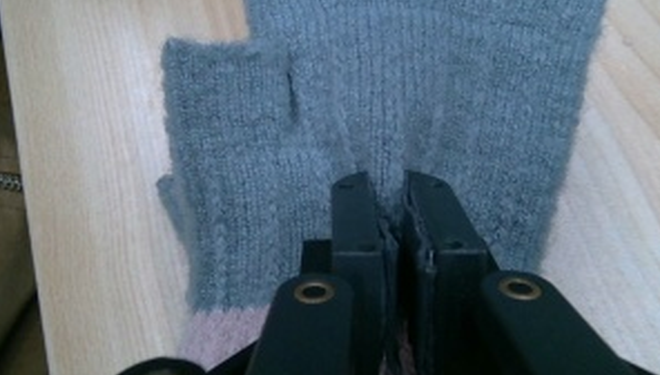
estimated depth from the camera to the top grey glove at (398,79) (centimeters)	9.5
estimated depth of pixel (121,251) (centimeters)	17.2
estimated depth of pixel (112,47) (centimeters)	19.4
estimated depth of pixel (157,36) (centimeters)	19.4
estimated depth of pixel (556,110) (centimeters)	9.4
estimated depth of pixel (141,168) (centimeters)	18.0
